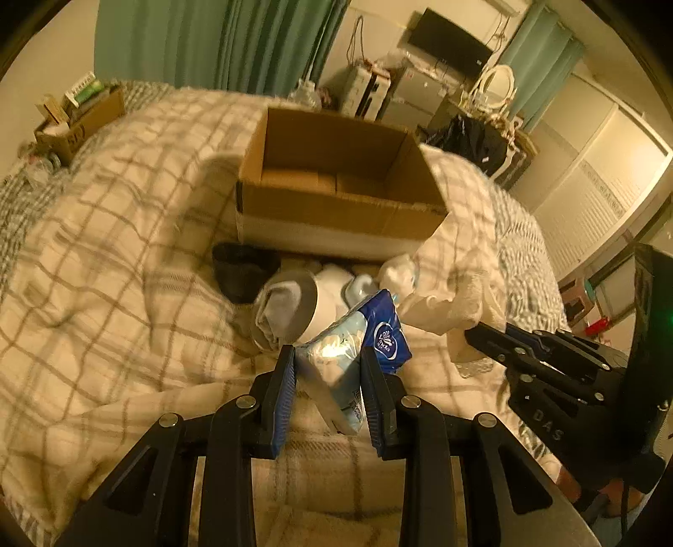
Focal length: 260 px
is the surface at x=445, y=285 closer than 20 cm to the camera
no

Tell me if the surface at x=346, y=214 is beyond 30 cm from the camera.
no

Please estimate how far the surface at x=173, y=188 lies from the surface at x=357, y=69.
roughly 189.8 cm

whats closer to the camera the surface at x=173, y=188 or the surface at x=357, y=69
the surface at x=173, y=188

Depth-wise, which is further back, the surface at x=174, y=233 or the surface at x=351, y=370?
the surface at x=174, y=233

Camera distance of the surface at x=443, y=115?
roughly 173.4 cm

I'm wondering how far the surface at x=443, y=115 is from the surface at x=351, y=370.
roughly 246.5 cm

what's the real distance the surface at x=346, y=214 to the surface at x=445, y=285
roughly 21.7 cm

